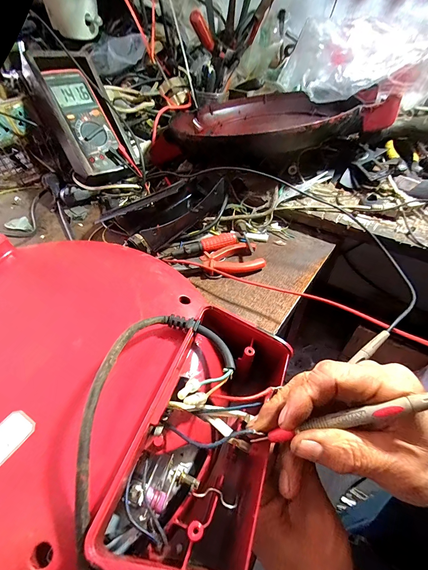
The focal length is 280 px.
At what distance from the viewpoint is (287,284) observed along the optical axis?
387 millimetres

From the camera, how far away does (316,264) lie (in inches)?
16.29

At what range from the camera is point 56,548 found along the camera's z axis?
0.156m

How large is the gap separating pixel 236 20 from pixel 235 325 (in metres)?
0.951

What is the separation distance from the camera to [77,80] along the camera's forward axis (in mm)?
501

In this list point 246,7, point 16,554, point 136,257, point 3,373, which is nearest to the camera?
point 16,554

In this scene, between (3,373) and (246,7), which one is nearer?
(3,373)

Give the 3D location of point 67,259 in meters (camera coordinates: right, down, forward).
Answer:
(-0.163, -0.028, 0.311)

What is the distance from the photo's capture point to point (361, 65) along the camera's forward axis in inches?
19.09

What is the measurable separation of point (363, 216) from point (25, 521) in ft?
1.636

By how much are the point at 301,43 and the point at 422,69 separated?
0.815 ft

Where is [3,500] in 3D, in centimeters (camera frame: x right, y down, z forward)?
(-12.6, 12.9, 16.6)

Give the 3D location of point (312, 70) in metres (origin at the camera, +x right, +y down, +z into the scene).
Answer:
(0.218, -0.475, 0.630)

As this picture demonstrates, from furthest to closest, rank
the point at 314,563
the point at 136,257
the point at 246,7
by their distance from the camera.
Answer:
1. the point at 246,7
2. the point at 136,257
3. the point at 314,563

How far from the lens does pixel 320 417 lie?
175 mm

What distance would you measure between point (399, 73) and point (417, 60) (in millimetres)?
27

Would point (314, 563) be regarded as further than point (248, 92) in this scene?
No

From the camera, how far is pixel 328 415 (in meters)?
0.174

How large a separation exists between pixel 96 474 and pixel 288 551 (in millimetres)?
137

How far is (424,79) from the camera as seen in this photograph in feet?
1.739

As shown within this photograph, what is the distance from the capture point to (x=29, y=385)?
21.4cm

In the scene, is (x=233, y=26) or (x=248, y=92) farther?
(x=233, y=26)

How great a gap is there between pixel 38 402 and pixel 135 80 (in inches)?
31.53
